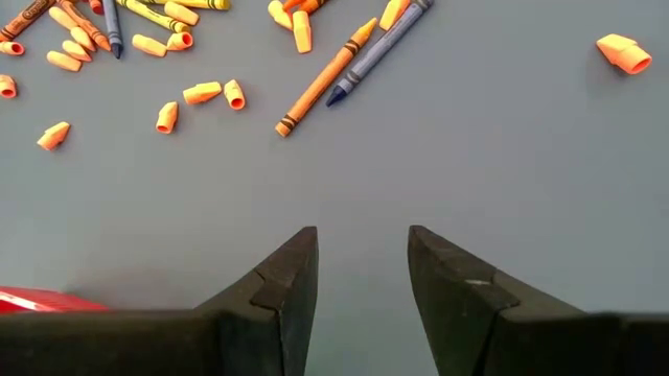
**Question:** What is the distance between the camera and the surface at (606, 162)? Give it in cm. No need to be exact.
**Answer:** Roughly 16 cm

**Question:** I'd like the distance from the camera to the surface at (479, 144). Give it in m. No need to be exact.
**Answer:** Roughly 0.18 m

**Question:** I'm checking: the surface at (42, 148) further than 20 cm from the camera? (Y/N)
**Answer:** Y

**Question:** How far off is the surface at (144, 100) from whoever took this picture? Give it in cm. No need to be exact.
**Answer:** Roughly 26 cm

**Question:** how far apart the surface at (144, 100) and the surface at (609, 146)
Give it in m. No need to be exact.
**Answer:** Roughly 0.30 m

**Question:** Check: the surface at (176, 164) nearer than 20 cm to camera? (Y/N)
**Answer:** N

